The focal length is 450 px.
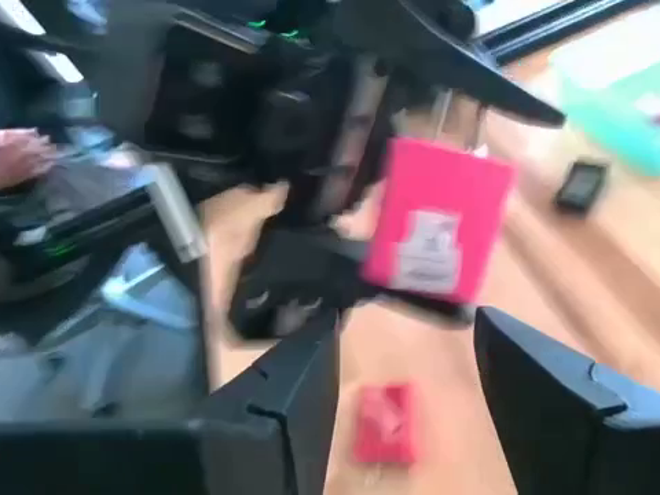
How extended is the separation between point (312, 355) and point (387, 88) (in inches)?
4.63

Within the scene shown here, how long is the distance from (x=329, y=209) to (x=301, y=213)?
0.011 meters

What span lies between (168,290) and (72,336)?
0.368m

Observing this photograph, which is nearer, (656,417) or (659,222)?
(656,417)

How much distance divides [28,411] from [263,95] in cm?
189.5

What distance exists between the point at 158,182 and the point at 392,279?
1.658ft

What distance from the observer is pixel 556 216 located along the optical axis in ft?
1.389

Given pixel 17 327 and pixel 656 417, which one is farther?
pixel 17 327

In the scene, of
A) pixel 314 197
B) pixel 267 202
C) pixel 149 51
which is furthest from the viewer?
pixel 267 202

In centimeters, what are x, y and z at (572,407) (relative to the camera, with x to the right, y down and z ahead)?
(3.5, 2.3, 6.1)

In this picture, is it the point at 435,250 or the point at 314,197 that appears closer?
the point at 435,250

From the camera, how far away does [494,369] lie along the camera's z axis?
8.9 centimetres

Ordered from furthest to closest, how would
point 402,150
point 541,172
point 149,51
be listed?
point 541,172 → point 149,51 → point 402,150

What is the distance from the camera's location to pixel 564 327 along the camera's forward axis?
353 millimetres

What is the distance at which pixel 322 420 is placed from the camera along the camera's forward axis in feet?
0.272

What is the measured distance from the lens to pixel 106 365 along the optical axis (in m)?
1.605

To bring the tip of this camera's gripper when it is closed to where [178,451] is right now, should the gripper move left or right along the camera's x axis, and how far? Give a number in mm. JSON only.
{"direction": "left", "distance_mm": 33}

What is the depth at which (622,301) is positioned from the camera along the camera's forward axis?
13.72 inches

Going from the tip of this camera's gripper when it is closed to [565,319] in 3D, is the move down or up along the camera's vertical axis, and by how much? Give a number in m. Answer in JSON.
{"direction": "down", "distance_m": 0.042}

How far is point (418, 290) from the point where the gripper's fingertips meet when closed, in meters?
0.024

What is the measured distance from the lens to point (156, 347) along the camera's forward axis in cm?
161.5

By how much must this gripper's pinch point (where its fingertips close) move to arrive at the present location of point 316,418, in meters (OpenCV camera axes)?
(-0.023, 0.012, -0.029)

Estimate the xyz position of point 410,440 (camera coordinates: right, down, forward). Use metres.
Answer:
(0.061, 0.145, 0.327)

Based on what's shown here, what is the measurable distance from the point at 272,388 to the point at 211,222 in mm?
559

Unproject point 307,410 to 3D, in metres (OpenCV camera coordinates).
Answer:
(-0.003, 0.026, 0.072)

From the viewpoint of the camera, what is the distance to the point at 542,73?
1.857 ft

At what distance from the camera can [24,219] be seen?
2.100 feet
